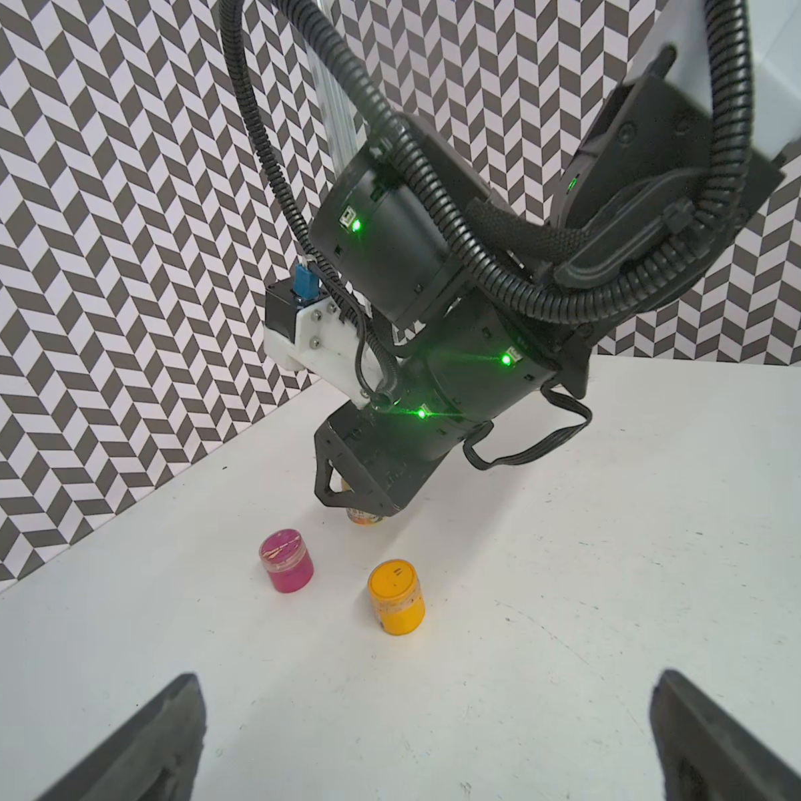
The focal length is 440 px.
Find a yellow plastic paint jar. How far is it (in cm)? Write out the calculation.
Location: (394, 591)
Endpoints: (372, 603), (420, 591)
Apparent size = √((420 − 372)² + (603 − 591)²) = 49 px
Physical size ≈ 3.2 cm
Depth = focal length × physical size ÷ apparent size = 440 × 3.2 ÷ 49 = 28.7 cm
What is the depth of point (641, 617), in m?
0.281
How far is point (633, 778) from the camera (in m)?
0.214
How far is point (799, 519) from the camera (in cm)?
31.9
